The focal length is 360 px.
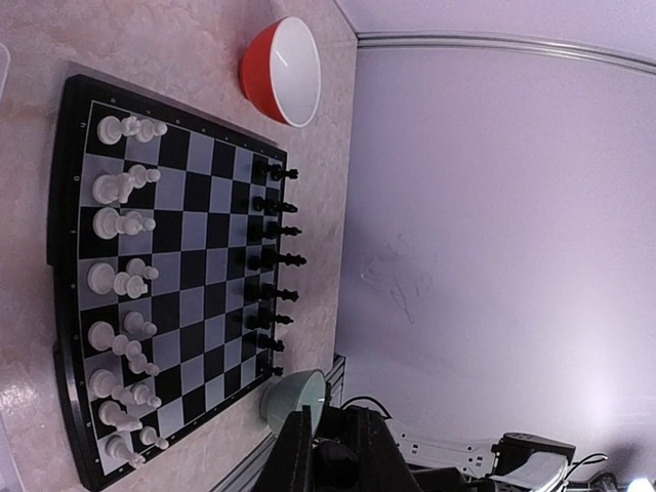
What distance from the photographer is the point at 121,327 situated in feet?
0.71

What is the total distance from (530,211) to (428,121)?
0.943ft

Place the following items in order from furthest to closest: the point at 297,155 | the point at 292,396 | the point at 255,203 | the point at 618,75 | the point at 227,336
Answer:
the point at 618,75 → the point at 297,155 → the point at 292,396 → the point at 255,203 → the point at 227,336

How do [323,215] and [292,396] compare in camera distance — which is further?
[323,215]

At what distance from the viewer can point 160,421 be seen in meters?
0.25

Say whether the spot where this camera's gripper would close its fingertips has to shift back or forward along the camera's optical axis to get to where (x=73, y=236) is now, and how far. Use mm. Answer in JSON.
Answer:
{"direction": "forward", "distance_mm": 81}

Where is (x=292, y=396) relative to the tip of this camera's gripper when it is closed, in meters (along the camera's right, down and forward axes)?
(-0.046, 0.133, 0.324)

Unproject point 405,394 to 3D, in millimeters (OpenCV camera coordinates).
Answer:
(178, 345, 791)

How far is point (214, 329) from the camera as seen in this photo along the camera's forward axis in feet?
1.05

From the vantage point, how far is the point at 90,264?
7.43 inches

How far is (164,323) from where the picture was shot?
256 mm

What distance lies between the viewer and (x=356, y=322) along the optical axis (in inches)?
32.13

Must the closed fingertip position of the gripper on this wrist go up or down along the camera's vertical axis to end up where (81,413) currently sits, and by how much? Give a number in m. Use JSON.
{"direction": "down", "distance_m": 0.058}

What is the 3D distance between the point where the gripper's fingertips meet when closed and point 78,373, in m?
0.18

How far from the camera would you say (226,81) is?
1.036 ft

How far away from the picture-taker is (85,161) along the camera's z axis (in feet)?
0.58

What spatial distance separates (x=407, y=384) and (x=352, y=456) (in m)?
0.79

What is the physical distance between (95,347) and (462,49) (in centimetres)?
83.0

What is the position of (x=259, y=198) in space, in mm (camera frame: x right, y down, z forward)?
(-72, -50, 370)

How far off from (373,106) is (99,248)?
0.69 metres

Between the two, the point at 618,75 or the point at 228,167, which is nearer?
the point at 228,167

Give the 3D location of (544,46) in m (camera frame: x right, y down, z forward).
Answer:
(0.466, -0.432, 0.604)

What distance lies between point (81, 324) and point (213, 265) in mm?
141

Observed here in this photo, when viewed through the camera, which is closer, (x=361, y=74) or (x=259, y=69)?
(x=259, y=69)

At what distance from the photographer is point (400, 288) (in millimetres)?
777

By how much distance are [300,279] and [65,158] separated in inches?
15.97

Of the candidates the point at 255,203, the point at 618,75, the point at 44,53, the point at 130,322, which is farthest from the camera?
the point at 618,75
